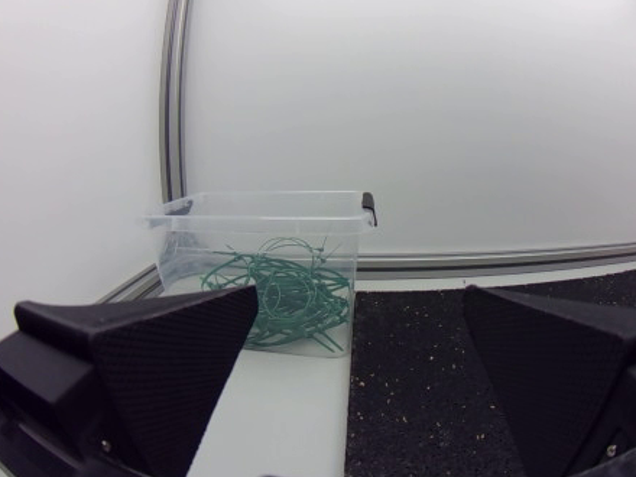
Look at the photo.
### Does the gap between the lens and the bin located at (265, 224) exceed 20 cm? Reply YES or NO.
YES.

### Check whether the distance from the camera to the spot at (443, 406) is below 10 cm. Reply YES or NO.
NO.

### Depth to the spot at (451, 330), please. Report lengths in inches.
Around 15.3 in.

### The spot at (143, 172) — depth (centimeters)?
Somewhere near 55.9 cm.

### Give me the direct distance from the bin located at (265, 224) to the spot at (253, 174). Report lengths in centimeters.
The distance is about 33.3 cm.

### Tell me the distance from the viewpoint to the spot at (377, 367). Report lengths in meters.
That's 0.334 m.

